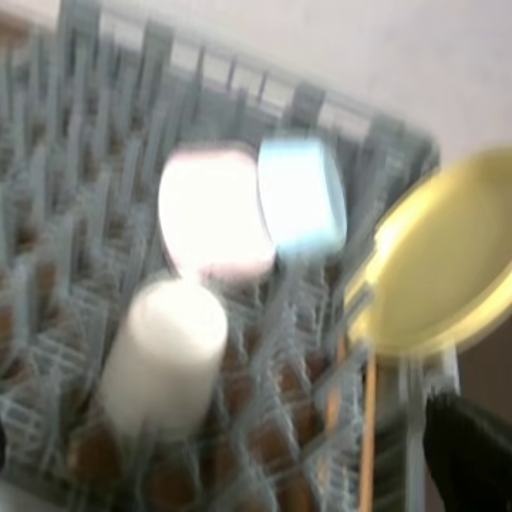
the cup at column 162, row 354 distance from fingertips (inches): 5.7
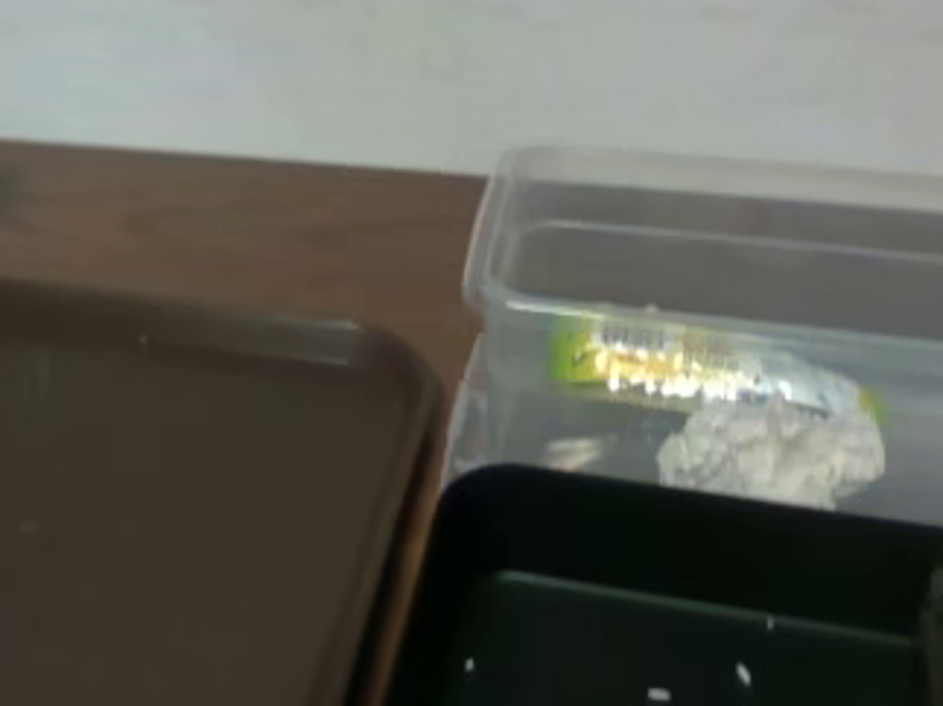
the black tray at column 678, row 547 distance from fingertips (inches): 9.2
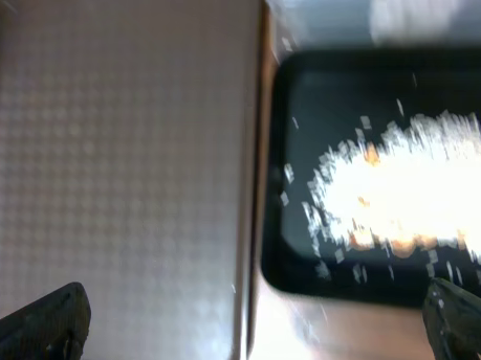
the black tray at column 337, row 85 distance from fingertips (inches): 9.3
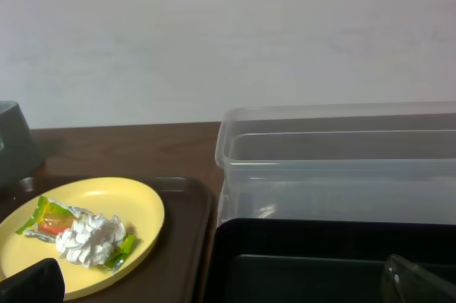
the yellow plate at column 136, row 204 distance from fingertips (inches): 12.4
